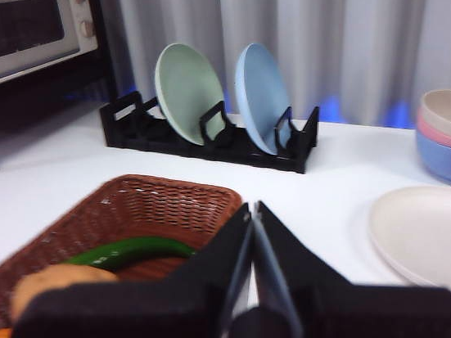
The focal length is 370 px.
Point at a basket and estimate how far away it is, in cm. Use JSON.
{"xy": [142, 203], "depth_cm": 50.2}
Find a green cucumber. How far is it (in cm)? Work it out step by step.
Pixel: (128, 250)
Edge pixels: (126, 239), (131, 262)
Apparent span = √((131 − 126)² + (262 − 239)²) = 24 px
Actual span ≈ 2.6 cm
Depth = focal length × actual span / apparent span = 370 × 2.6 / 24 = 40.1 cm
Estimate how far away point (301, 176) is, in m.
0.625
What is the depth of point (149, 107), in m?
0.750
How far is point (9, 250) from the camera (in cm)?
47.2
